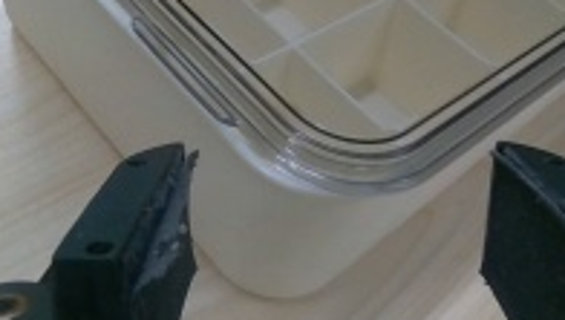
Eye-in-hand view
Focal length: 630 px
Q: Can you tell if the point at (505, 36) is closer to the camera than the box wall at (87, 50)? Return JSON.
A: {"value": false}
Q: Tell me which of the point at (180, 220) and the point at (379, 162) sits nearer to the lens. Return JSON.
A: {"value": "point at (180, 220)"}
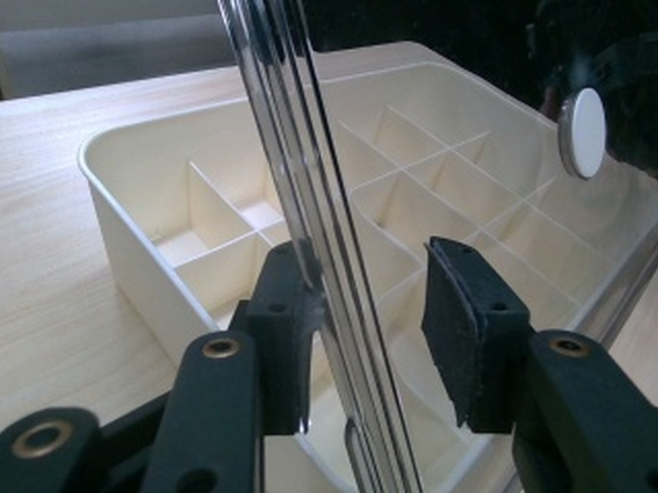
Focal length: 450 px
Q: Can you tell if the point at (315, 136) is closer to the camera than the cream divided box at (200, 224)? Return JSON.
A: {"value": true}
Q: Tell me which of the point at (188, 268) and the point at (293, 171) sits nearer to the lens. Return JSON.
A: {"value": "point at (293, 171)"}
